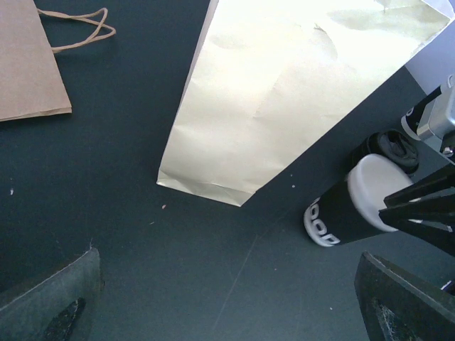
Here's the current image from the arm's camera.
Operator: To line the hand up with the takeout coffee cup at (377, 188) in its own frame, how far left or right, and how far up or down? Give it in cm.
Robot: 14.9 centimetres right / 6.6 centimetres down
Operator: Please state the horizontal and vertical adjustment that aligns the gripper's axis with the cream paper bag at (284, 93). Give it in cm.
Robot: 3.6 centimetres right / 3.8 centimetres up
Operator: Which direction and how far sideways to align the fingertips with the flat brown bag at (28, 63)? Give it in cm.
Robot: 23.8 centimetres left
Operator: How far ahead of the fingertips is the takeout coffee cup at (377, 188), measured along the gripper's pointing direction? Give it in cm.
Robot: 17.9 centimetres
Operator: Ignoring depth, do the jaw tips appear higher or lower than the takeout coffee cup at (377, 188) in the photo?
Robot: lower
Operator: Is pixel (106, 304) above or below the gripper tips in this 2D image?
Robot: below
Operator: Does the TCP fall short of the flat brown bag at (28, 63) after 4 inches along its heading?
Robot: yes
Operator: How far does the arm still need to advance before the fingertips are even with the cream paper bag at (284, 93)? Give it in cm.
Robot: 12.5 centimetres
